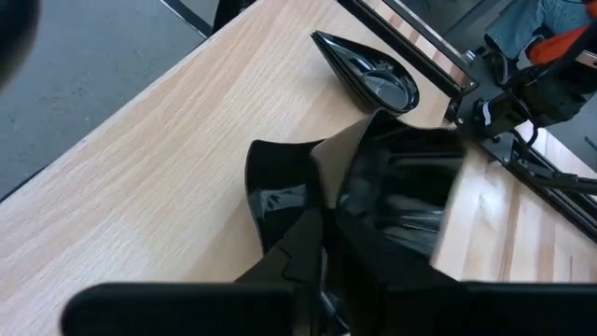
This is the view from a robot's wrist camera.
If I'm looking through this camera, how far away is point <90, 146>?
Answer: Close to 15.6 cm.
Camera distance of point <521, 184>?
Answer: Point <521, 184> sits about 53.4 cm away.
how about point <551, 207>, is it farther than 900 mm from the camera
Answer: No
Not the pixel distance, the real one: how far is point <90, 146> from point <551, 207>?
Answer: Somewhere around 69.2 cm.
